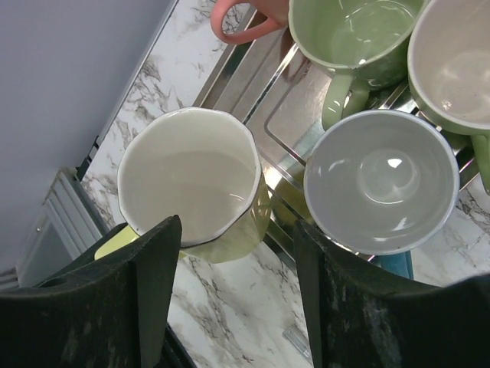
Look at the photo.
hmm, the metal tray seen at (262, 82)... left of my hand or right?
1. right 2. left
1
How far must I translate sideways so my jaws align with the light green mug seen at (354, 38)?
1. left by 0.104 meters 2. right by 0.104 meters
2
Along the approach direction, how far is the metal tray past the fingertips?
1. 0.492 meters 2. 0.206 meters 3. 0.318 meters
2
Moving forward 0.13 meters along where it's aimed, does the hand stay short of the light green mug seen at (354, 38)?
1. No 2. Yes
2
